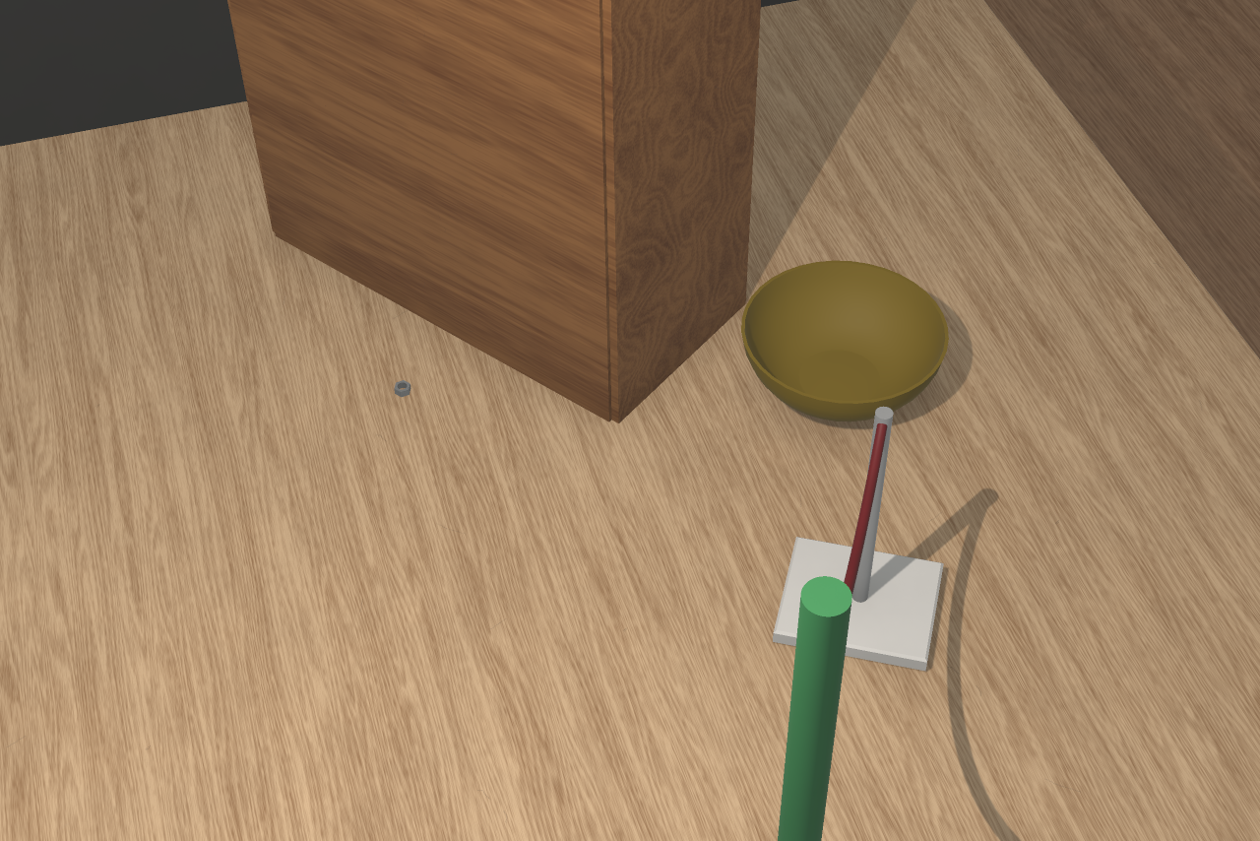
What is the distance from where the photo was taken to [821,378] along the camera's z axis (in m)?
1.625

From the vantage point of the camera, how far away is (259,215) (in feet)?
5.873

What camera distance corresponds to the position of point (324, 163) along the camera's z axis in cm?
163.7

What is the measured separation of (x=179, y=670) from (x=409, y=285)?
16.79 inches

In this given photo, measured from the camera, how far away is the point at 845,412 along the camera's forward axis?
60.33 inches

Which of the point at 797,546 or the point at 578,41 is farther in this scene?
the point at 797,546

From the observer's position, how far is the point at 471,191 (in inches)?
59.88

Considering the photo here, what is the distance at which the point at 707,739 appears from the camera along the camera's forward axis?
1.372m

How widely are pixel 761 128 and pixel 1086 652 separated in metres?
0.692

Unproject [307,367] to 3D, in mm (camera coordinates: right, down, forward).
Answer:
(-287, -47, 1645)

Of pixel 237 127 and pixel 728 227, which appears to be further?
pixel 237 127

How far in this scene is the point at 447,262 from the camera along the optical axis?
160.7cm

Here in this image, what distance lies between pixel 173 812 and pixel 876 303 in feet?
2.436

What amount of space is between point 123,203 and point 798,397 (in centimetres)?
71.6

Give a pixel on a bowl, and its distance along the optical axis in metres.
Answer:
(844, 339), 1.655 metres

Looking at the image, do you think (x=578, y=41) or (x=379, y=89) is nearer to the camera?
(x=578, y=41)

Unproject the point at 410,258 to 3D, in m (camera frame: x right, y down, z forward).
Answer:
(-0.194, -0.144, 1.640)

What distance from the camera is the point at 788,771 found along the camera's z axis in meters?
1.053
